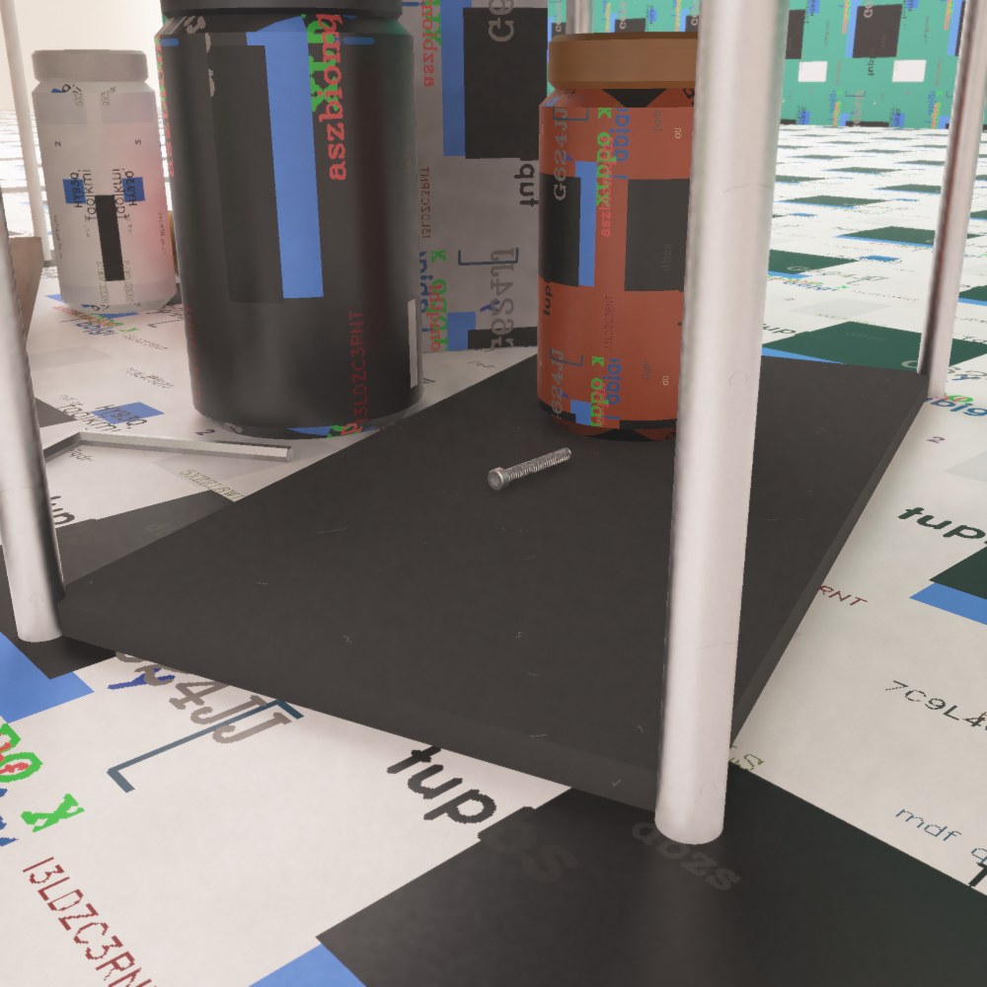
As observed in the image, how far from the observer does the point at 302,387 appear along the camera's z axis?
0.37 metres

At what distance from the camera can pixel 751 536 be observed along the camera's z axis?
11.04 inches

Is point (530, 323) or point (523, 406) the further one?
point (530, 323)

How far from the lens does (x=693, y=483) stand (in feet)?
0.53

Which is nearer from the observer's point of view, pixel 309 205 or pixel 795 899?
pixel 795 899

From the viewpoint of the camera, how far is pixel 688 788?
6.98 inches

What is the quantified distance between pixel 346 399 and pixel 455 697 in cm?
18.8

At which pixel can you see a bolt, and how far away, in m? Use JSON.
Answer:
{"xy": [529, 468], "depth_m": 0.319}

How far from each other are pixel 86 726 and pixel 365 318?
193 millimetres

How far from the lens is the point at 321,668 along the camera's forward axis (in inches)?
8.62

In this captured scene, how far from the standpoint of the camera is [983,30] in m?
0.38

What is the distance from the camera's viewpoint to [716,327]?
15.1 cm

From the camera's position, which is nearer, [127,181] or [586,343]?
[586,343]

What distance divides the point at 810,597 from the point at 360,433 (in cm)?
18.4

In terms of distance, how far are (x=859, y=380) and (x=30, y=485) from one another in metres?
0.31

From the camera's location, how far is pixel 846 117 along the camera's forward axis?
2662 mm

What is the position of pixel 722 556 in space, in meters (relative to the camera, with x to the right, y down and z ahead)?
(0.034, 0.009, 0.163)

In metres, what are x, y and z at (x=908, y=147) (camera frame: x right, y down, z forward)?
(0.711, -0.592, 1.889)
